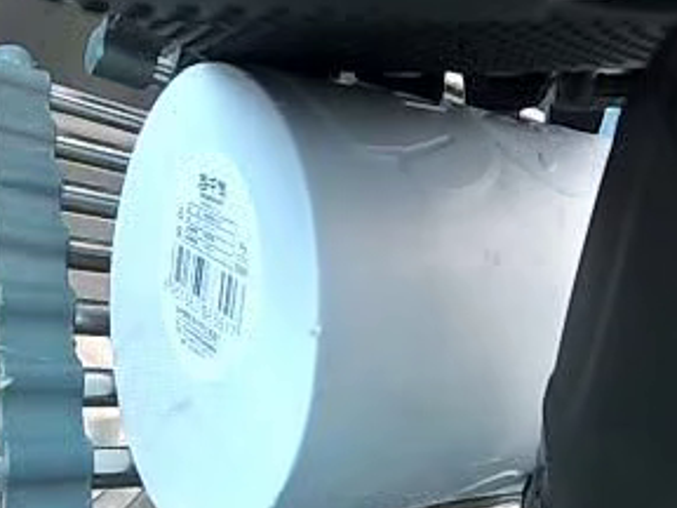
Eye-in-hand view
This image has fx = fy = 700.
the spot at (217, 424) distance from viewpoint - 8.7 cm
the spot at (205, 15) distance from viewpoint - 6.6 cm
the spot at (374, 229) distance from viewpoint - 8.0 cm
the spot at (374, 417) distance from viewpoint - 7.9 cm
the spot at (391, 149) distance from viewpoint - 8.4 cm
the spot at (5, 313) distance from viewpoint - 14.0 cm
sensor-to-spot at (393, 499) distance - 8.8 cm
